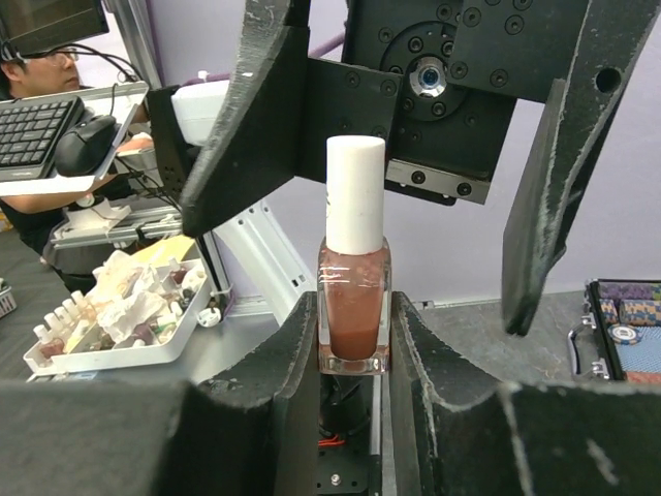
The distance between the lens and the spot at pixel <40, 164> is 62.2 cm.
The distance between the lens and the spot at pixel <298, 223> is 79.0 cm.
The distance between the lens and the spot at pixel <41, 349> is 78.4 cm.
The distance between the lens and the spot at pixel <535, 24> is 14.9 cm.
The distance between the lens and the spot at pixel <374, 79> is 17.2 cm.
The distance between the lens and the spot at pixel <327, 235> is 12.3 cm.
